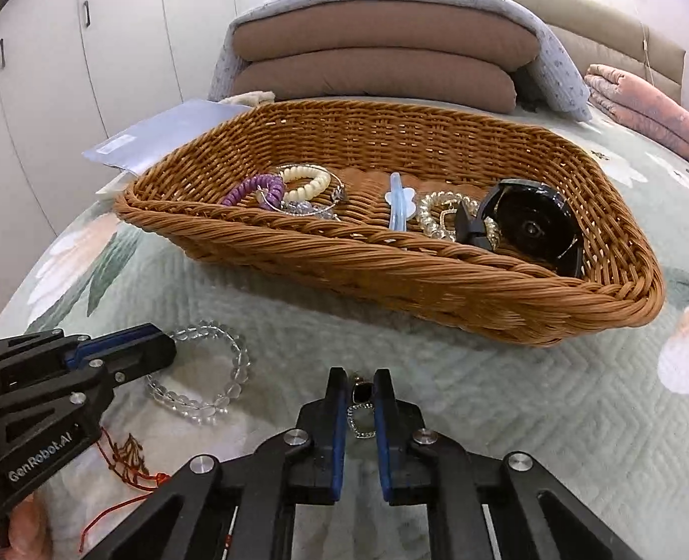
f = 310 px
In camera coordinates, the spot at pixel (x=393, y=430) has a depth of 8.2 cm.
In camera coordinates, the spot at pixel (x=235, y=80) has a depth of 58.6 cm.
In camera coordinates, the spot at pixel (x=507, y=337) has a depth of 12.3 cm.
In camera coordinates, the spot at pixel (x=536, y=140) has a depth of 18.3 cm.
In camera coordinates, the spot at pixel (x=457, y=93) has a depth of 46.7 cm.
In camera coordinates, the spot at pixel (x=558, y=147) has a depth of 17.3 cm.
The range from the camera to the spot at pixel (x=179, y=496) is 5.2 cm.
